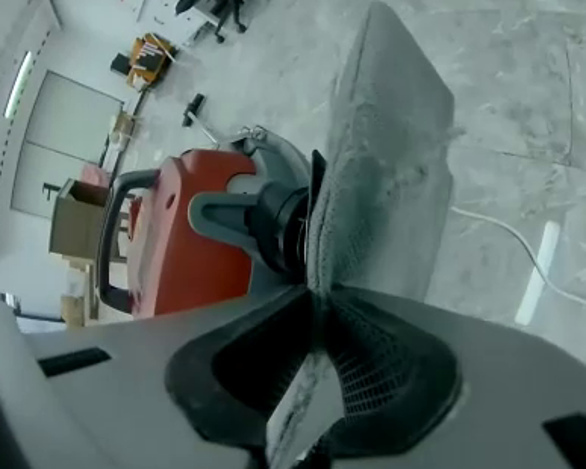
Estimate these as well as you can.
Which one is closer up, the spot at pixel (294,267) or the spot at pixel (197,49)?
The spot at pixel (294,267)
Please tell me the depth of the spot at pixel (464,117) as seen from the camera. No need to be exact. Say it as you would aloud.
Fourteen inches
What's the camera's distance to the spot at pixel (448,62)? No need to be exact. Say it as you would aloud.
Fourteen inches
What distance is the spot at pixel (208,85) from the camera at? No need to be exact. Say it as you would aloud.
Fifty-four inches
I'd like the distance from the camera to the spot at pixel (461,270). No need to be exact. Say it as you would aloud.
Fifteen inches
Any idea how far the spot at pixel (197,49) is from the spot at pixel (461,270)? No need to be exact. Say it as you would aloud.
One hundred thirteen inches
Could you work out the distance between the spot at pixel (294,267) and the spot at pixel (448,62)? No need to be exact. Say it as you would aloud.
Twenty-three inches
